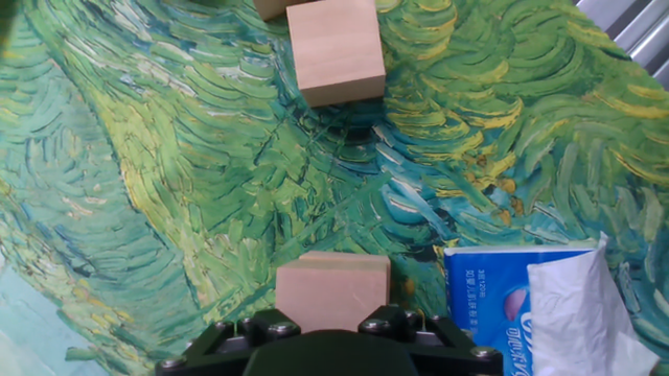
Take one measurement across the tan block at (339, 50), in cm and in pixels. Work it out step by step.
Physical span ≈ 6.0 cm
Endpoints: (293, 57), (380, 44)
Span in the image = √((380 − 293)² + (57 − 44)²) = 88 px
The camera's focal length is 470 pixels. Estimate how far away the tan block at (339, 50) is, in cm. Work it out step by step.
Depth = focal length × physical span / span in the image = 470 × 6.0 / 88 = 32.0 cm
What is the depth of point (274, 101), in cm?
37.9
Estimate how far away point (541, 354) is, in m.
0.30
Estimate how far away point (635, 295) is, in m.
0.35
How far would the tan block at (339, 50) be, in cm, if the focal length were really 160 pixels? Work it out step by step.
Depth = focal length × physical span / span in the image = 160 × 6.0 / 88 = 10.9 cm
